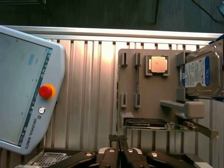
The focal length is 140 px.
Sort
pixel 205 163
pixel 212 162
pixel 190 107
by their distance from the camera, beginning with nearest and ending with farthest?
pixel 190 107, pixel 205 163, pixel 212 162

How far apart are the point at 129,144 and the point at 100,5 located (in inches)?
49.55

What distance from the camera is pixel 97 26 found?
1237 mm

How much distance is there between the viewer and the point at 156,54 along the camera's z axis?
38.1cm

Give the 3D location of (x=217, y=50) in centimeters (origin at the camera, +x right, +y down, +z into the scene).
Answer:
(18.8, -6.2, 24.3)

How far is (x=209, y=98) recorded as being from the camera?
270mm

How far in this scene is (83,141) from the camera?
0.38 metres

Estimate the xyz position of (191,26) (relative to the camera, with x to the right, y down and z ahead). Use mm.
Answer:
(736, -548, 1261)

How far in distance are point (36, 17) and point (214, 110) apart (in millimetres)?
1460

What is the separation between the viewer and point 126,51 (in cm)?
35.9

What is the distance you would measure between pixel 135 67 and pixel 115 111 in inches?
5.22

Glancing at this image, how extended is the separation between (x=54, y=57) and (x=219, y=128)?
488 millimetres

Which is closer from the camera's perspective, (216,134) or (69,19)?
(216,134)

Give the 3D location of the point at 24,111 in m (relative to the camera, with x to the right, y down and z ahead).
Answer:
(-0.225, 0.066, 0.350)

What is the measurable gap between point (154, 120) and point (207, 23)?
1.40 metres

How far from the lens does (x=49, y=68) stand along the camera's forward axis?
0.35m

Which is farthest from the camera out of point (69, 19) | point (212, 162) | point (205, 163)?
point (69, 19)

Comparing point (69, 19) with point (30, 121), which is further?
point (69, 19)

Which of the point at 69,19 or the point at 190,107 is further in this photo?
the point at 69,19

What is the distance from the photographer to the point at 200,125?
0.944 ft

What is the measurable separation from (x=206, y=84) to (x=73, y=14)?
128.0cm

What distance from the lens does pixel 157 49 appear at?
39.5 centimetres

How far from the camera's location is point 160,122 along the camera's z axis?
1.010 ft
